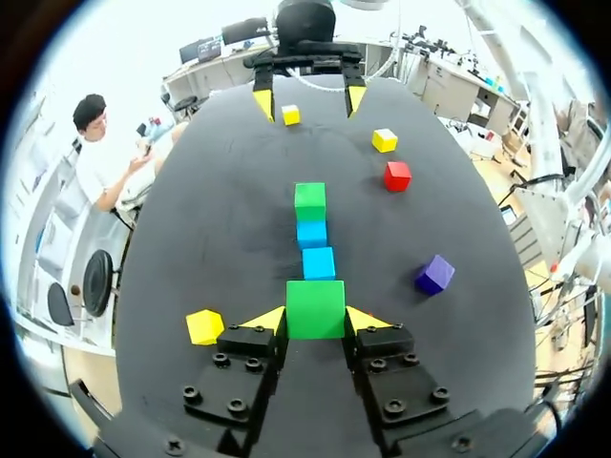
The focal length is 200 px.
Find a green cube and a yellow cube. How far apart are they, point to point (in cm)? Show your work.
Green cube: at (314, 306), depth: about 9.9 cm
Yellow cube: at (203, 326), depth: about 16.6 cm
Difference across the image: about 12.6 cm
Depth difference = 16.6 - 9.9 = 6.7 cm
Straight-line distance = sqrt(difference across the image^2 + depth difference^2) = sqrt(12.6^2 + 6.7^2) = 14.3 cm
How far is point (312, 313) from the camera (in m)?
0.10
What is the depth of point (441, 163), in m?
0.31
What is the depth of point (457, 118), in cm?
137.3
